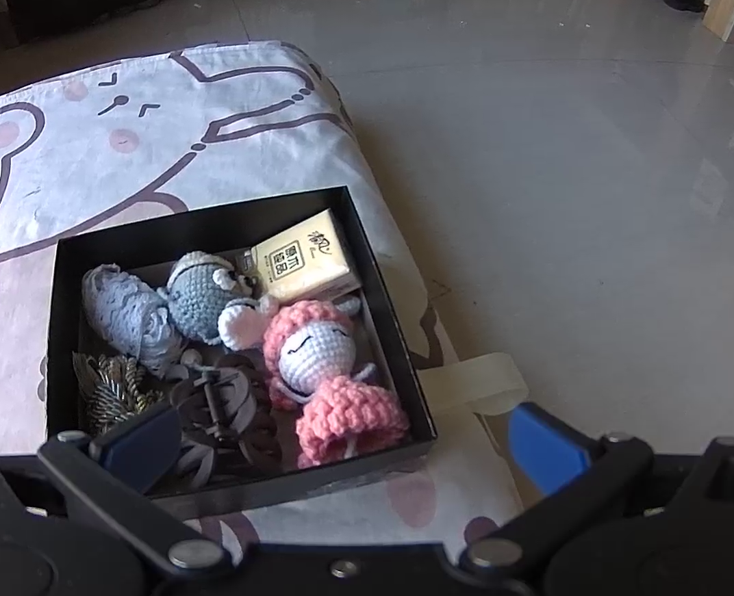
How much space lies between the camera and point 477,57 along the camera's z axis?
0.917 metres

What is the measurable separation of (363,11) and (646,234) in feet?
2.498

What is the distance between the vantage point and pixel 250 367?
30.5cm

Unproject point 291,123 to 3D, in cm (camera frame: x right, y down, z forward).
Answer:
(-7.3, -17.0, 47.4)

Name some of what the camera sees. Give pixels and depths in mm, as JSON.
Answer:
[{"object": "pink doll", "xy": [321, 361], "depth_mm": 281}, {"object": "tissue pack", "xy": [301, 260], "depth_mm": 323}, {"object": "grey toy", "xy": [197, 297], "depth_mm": 296}, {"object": "box", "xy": [381, 317], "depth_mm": 299}, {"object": "blue yarn", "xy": [126, 314], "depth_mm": 292}]

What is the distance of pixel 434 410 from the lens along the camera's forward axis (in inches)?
12.76

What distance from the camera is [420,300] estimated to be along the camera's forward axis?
15.27 inches

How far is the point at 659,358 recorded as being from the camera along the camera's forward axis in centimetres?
55.8

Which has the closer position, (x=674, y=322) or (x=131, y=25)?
(x=674, y=322)

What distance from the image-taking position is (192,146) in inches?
17.67

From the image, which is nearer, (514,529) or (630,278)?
(514,529)

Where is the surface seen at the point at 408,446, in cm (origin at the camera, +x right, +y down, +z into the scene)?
(2.0, 7.2, 23.8)

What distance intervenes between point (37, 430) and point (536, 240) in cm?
60.0

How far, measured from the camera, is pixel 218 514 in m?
0.266

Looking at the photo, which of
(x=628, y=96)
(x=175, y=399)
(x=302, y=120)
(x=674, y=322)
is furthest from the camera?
(x=628, y=96)

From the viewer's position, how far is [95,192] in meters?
0.407

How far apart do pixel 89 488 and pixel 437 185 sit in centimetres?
67.1

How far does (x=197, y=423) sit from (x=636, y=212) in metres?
0.702
